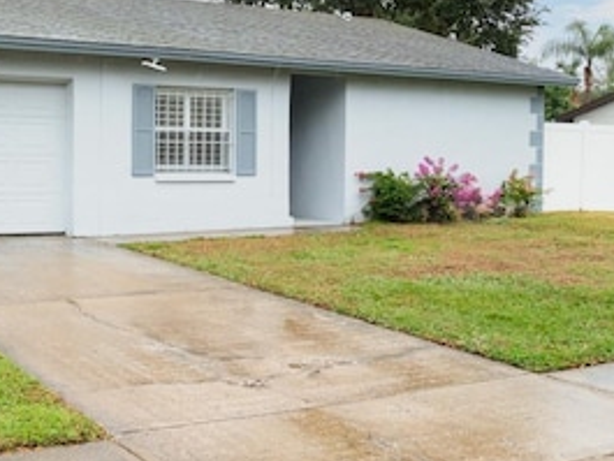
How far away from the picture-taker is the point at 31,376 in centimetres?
495

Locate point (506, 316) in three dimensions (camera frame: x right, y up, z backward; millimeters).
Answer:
(1532, -668, -7304)

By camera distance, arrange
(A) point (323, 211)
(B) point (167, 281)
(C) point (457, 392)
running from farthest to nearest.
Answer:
(A) point (323, 211)
(B) point (167, 281)
(C) point (457, 392)

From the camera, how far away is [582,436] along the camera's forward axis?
4665 millimetres

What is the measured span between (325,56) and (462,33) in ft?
57.2

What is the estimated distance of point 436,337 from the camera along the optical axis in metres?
6.61

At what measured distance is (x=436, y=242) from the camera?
1222 centimetres

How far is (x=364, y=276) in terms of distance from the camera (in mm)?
8988

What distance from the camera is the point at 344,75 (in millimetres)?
14258

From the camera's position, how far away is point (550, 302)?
7.93 m

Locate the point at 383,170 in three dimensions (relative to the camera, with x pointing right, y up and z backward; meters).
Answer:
(1.23, 1.03, -15.01)

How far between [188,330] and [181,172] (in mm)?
6425

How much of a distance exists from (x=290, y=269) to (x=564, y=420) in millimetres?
4695

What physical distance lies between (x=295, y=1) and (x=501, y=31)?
22.7 ft

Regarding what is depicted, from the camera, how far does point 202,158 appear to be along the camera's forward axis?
42.5 ft

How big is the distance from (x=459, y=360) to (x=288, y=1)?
25.1 metres

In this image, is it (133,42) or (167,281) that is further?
(133,42)

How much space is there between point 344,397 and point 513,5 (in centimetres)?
2732

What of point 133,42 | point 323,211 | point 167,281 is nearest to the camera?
point 167,281

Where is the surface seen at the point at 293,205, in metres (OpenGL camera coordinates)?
(-0.29, 0.47, -15.80)

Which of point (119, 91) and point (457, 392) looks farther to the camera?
point (119, 91)

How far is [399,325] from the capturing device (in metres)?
6.93

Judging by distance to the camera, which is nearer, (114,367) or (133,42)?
(114,367)
